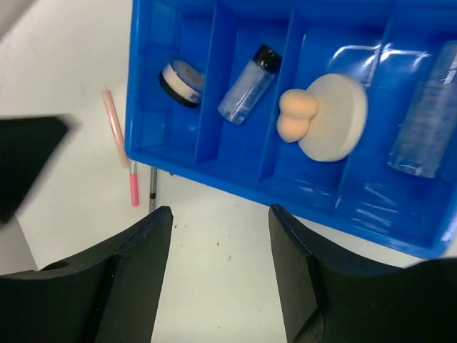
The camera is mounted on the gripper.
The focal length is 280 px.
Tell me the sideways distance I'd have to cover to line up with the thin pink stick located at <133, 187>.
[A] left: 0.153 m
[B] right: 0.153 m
[A] left: 0.153 m
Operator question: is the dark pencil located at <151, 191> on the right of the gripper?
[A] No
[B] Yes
[A] No
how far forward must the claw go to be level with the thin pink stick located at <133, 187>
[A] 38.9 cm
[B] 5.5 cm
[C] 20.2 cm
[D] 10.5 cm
[C] 20.2 cm
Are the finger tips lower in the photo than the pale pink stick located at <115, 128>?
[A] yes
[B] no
[A] yes
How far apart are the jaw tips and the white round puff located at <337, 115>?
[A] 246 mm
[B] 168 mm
[B] 168 mm
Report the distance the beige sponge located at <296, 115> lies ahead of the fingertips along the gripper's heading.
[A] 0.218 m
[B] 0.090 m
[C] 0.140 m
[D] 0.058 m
[C] 0.140 m
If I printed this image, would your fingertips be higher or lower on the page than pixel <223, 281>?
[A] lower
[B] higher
[B] higher
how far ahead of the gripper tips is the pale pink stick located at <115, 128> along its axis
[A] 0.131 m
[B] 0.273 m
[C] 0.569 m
[B] 0.273 m
